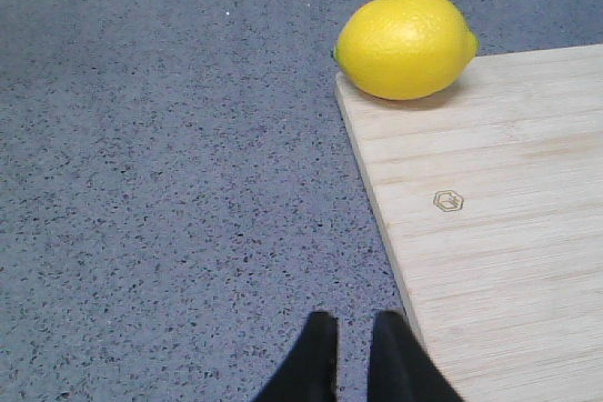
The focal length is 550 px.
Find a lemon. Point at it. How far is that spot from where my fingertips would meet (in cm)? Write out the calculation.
Where the fingertips would meet: pixel (354, 350), depth: about 11.6 cm
Lemon: pixel (405, 44), depth: about 32.5 cm
Ahead = object depth - fingertip depth = 32.5 - 11.6 = 20.9 cm
Right of the fingertips: about 3.0 cm
Down from the fingertips: about -12.2 cm
Straight-line distance = sqrt(ahead^2 + right^2 + down^2) = sqrt(20.9^2 + 3.0^2 + (-12.2)^2) = 24.4 cm
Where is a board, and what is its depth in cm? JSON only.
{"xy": [553, 273], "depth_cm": 27.7}
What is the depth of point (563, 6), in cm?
51.2
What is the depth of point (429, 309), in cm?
26.1
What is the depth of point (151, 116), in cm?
38.0
